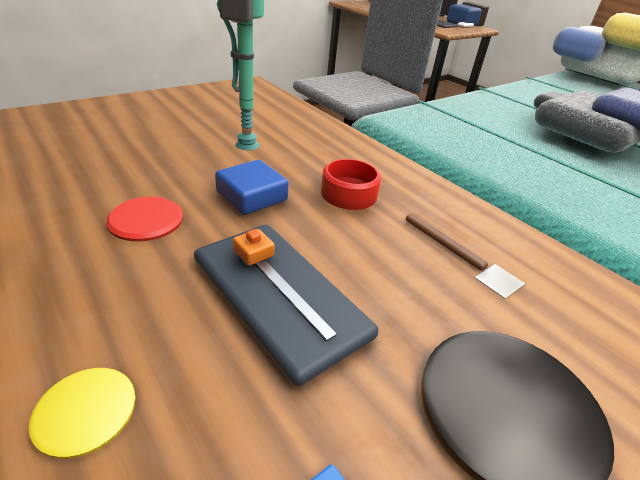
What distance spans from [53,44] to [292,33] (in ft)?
4.775

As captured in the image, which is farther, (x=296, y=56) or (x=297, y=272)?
(x=296, y=56)

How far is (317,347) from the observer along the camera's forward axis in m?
0.429

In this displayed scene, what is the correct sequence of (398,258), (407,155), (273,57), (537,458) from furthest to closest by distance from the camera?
1. (273,57)
2. (407,155)
3. (398,258)
4. (537,458)

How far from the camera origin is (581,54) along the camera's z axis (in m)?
2.122

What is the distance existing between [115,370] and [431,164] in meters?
1.168

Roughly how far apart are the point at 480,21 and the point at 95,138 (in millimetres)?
2544

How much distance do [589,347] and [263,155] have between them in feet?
2.011

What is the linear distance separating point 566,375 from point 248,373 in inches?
13.22

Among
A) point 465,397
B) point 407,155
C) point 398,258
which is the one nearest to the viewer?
point 465,397

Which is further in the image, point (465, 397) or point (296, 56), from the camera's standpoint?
point (296, 56)

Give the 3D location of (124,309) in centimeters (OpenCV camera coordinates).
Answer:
(-22.6, 8.0, 47.4)

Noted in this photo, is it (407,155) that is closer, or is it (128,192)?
(128,192)

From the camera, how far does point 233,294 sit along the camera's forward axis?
47.9 centimetres

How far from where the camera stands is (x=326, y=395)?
41.1 cm

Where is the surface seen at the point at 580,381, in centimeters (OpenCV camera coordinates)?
(27.5, 15.0, 43.3)

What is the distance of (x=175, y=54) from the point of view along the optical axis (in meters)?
2.427

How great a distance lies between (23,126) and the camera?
81.4 cm

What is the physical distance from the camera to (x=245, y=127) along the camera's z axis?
54.7cm

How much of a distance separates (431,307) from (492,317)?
0.077m

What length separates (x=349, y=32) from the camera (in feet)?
10.254

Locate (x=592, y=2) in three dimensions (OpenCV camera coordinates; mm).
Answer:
(2018, -1759, 3037)

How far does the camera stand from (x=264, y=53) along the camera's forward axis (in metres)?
2.780
